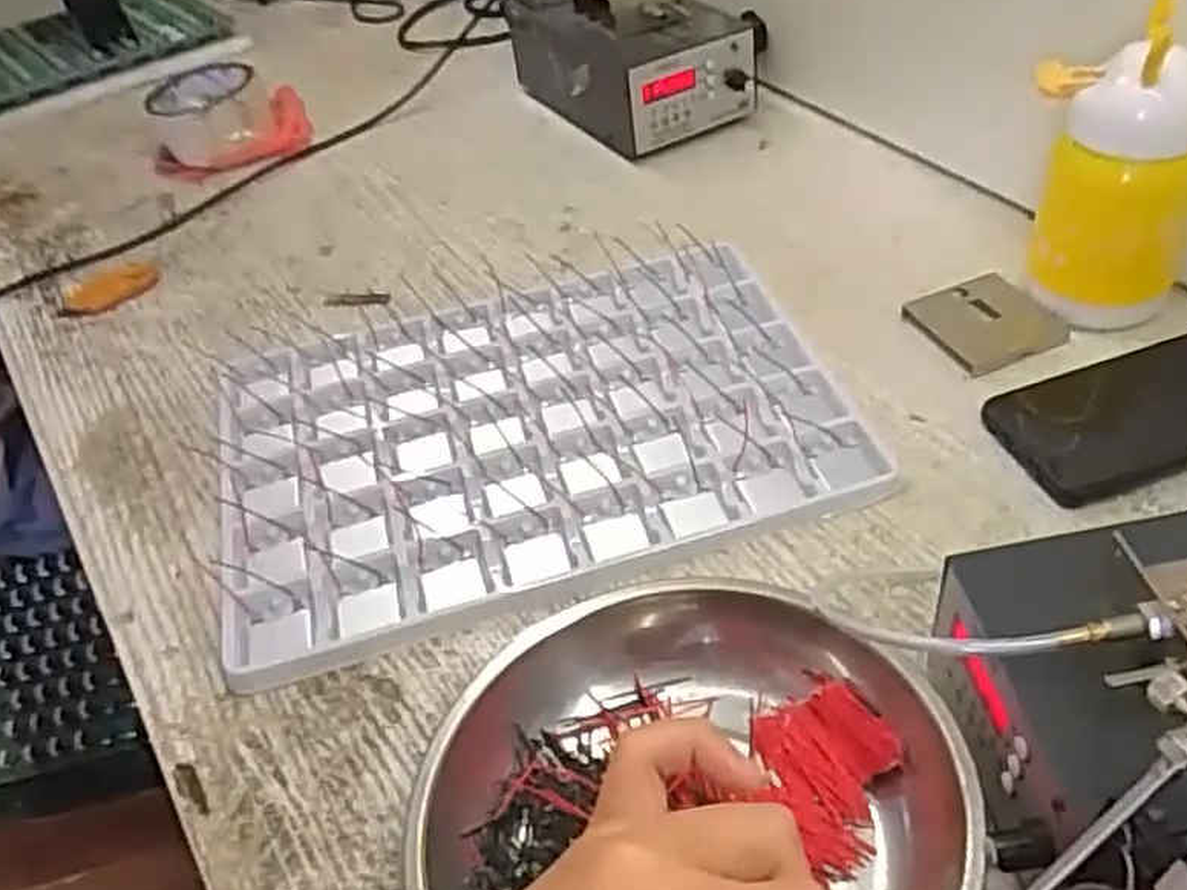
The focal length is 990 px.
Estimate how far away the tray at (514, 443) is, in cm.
51.8
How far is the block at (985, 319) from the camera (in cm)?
55.7
